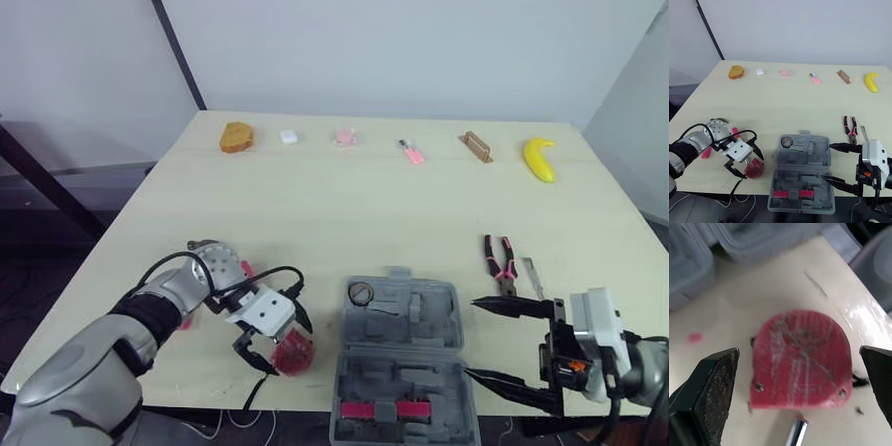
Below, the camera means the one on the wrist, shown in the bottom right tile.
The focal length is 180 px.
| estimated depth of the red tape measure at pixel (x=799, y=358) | 0.095 m |
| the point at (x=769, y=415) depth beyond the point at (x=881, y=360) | 0.023 m |
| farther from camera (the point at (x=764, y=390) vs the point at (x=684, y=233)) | the point at (x=684, y=233) |
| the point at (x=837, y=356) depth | 0.095 m |
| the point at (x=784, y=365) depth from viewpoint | 0.094 m |
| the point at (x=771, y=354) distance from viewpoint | 0.096 m |
